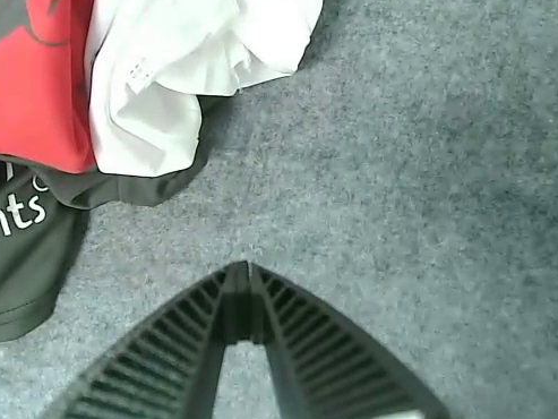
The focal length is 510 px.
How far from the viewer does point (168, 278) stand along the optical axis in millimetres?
277

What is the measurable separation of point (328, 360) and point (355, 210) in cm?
17.8

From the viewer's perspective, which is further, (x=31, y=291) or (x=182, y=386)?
(x=31, y=291)

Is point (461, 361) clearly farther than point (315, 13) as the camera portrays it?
Yes

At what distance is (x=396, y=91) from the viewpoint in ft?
0.869

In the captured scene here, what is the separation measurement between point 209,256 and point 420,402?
0.201 meters

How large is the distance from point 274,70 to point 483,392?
0.191 meters

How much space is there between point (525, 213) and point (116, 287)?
218 millimetres

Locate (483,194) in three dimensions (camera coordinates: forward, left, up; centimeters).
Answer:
(26.2, -10.5, 0.8)

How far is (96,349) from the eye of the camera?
0.924 feet

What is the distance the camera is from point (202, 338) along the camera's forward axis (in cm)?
10.2

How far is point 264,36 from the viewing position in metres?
0.228

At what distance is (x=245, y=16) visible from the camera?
222mm

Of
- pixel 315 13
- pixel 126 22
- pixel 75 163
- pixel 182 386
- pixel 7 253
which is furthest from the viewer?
pixel 7 253

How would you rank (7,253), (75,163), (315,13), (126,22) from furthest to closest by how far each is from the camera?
1. (7,253)
2. (315,13)
3. (75,163)
4. (126,22)

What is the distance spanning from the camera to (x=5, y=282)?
0.862 ft

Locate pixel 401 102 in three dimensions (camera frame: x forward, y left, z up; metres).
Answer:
(0.265, -0.064, 0.056)

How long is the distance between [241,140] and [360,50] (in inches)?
3.10

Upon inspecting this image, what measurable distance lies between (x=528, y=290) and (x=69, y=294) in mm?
242

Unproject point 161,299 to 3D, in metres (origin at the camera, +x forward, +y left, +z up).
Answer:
(0.278, 0.063, -0.048)

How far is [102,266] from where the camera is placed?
28.1 cm

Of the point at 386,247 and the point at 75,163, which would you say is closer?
the point at 75,163

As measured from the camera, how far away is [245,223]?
0.896 feet
